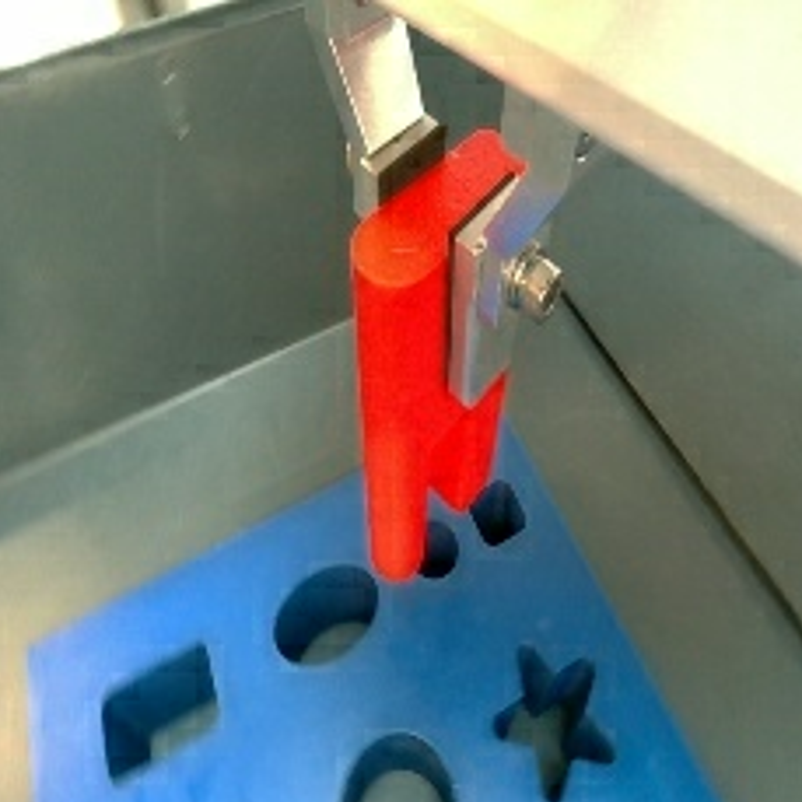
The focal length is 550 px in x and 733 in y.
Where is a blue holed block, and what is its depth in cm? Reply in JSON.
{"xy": [225, 772], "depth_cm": 20.4}
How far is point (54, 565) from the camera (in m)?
0.296
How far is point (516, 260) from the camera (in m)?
0.112
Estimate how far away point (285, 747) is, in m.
0.208
